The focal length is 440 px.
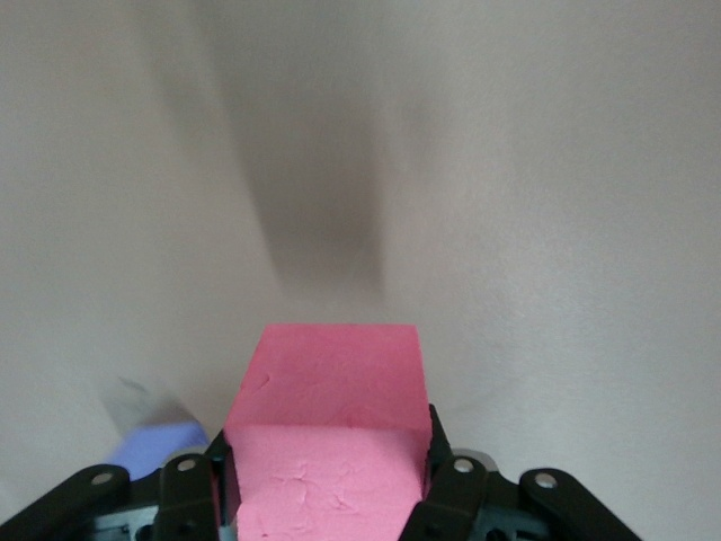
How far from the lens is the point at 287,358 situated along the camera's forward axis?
14.8 cm

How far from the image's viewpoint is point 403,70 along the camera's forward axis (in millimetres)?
213

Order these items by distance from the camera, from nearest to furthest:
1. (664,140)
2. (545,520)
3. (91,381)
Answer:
(545,520), (664,140), (91,381)

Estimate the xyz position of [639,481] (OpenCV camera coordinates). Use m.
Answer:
(0.178, 0.133, 0.280)

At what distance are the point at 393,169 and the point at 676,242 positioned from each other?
0.15 meters

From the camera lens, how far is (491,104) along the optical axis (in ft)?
0.70

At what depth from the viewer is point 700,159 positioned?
0.680ft

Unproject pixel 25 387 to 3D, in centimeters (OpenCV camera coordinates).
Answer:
(-26.2, 8.6, 33.4)

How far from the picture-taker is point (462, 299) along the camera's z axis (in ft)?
0.83

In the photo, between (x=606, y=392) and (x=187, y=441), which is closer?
(x=606, y=392)

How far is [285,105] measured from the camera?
227 mm

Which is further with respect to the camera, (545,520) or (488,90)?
(488,90)

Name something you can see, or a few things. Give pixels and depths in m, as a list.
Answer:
- red cube [330, 450]: 0.123 m

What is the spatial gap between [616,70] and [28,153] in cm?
32.5

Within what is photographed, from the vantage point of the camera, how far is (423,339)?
26.6 centimetres

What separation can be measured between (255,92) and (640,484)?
1.094 ft

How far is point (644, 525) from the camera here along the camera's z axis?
0.956 feet

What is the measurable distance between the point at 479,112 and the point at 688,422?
0.22 m
